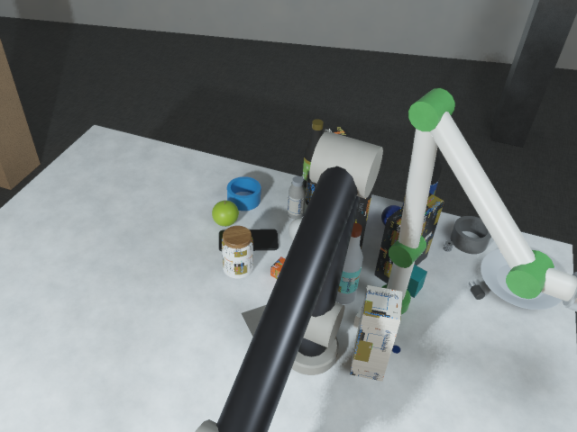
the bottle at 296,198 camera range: 1.5m
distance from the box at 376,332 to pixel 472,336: 0.3m
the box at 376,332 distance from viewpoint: 1.1m
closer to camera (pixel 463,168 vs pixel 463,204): pixel 463,168
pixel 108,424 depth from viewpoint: 1.1m
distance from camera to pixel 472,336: 1.3m
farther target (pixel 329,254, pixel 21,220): pixel 21,220
